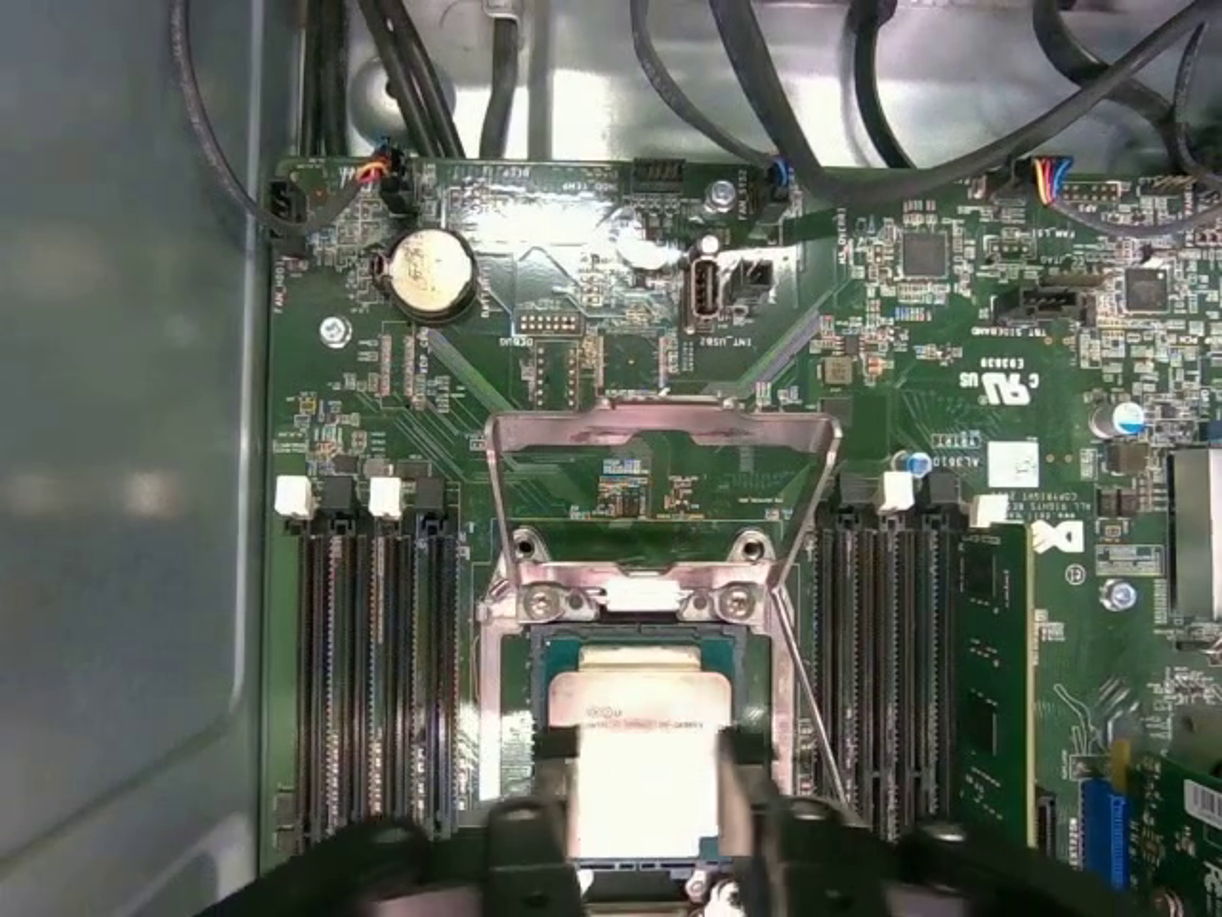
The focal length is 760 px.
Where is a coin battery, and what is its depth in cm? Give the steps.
Location: (430, 274)
Endpoints: (394, 237), (468, 311)
Size in pixels = √((468 - 394)² + (311 - 237)²) = 105 px
Physical size ≈ 2.5 cm
Distance from the camera = focal length × physical size / size in pixels = 760 × 2.5 / 105 = 18.1 cm
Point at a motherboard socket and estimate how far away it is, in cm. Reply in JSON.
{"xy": [491, 646], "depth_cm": 18.3}
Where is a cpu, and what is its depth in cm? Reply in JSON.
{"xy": [642, 728], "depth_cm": 17.7}
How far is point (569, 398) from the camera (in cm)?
18.9
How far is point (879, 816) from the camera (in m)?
0.19
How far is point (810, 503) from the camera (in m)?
0.19
